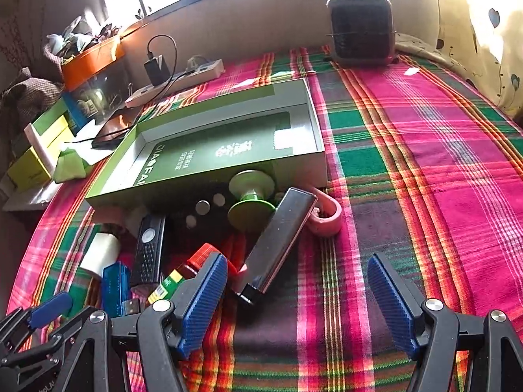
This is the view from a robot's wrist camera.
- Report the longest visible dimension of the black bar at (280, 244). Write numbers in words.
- Eight centimetres.
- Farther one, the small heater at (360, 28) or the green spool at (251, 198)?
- The small heater.
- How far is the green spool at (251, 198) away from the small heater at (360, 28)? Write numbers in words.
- Thirty-five centimetres.
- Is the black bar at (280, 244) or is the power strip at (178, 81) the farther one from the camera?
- The power strip.
